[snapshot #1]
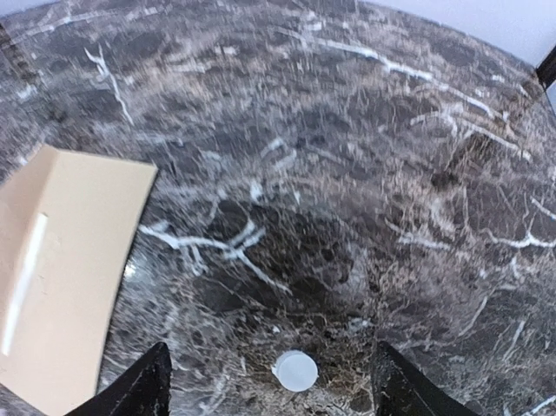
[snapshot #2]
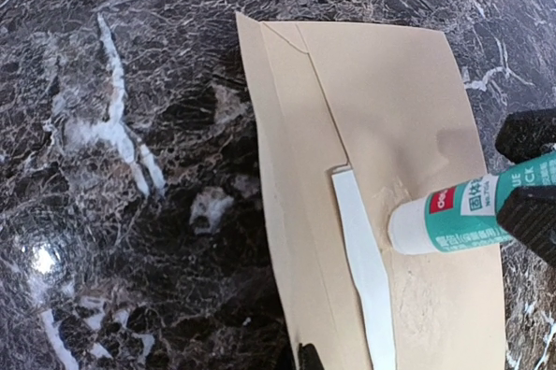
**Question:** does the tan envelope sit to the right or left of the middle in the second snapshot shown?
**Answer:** Right

